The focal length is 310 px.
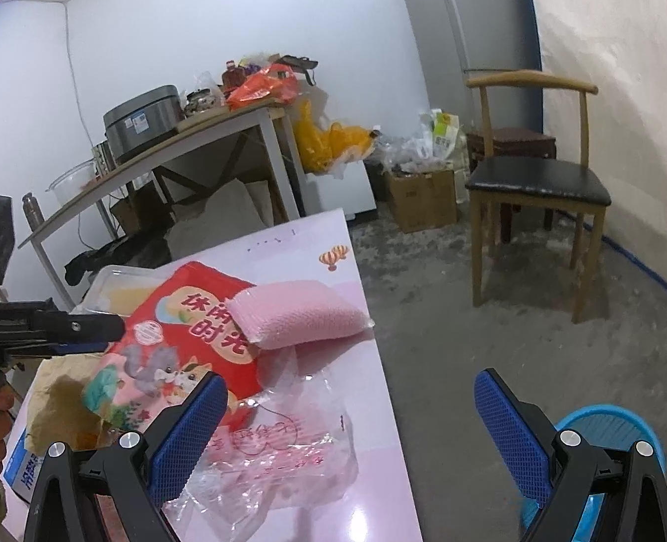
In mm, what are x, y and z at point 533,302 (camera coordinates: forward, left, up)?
(828, -643, -93)

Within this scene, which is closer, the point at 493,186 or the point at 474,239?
the point at 493,186

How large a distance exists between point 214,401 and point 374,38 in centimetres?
214.1

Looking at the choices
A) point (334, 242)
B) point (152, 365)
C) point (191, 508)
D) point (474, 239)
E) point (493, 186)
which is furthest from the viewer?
point (474, 239)

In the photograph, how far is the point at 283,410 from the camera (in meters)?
0.175

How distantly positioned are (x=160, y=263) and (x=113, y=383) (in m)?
1.136

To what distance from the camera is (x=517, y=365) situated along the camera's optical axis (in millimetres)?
669

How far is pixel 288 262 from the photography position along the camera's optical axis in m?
0.403

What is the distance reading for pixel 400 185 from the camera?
4.279ft

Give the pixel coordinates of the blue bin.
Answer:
(606, 428)

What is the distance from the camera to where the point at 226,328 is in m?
0.254

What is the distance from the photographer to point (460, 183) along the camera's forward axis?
4.468 feet

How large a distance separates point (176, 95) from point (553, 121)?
162.9cm

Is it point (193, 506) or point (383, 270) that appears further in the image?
point (383, 270)

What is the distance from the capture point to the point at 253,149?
153.6 cm

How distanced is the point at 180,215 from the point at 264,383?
4.331ft

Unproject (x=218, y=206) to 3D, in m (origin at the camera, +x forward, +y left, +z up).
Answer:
(1.285, 0.518, 0.295)

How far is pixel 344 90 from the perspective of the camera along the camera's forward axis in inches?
67.99
